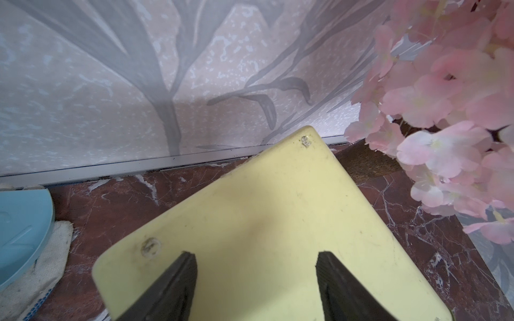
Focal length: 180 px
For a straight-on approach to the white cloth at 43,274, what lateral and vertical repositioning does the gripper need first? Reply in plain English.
To center the white cloth at 43,274 on the tool axis, the gripper moves 10.9in to the left and 5.7in down.
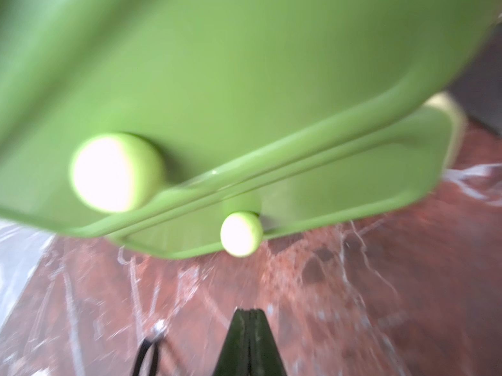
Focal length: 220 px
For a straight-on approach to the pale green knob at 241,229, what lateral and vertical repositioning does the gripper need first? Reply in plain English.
To center the pale green knob at 241,229 on the tool axis, the gripper moves 0.2in to the left and 0.8in up.
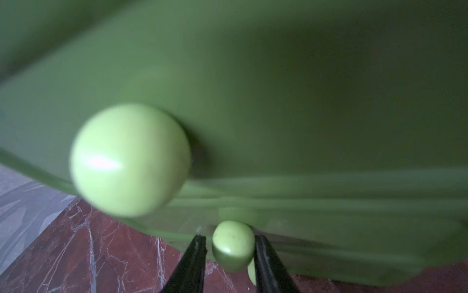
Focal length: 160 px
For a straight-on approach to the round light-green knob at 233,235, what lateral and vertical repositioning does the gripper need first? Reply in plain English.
To center the round light-green knob at 233,235 on the tool axis, the gripper moves 0.1in to the right and 0.6in up.
